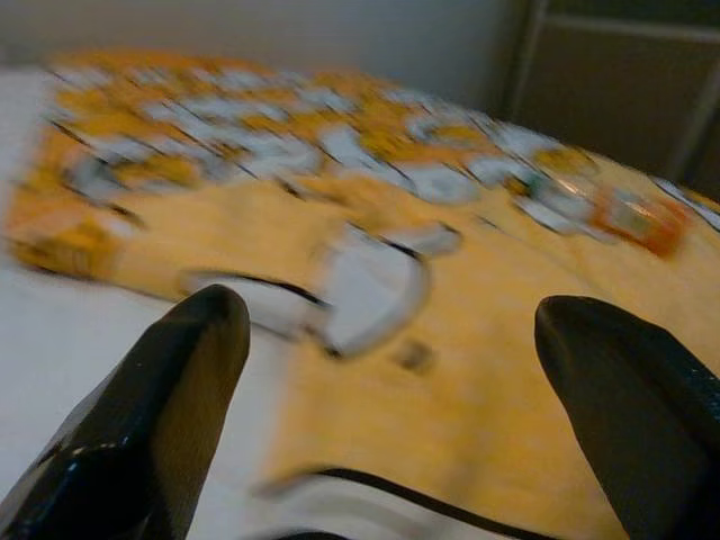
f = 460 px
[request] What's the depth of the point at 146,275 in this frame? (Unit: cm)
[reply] 35.7 centimetres
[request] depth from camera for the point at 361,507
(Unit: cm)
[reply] 23.9 centimetres
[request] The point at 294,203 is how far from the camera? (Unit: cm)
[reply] 43.4 centimetres
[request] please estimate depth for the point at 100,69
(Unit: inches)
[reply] 37.9 inches
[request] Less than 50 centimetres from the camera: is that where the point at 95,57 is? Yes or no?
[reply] no
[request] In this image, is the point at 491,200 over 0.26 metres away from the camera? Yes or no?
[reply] yes
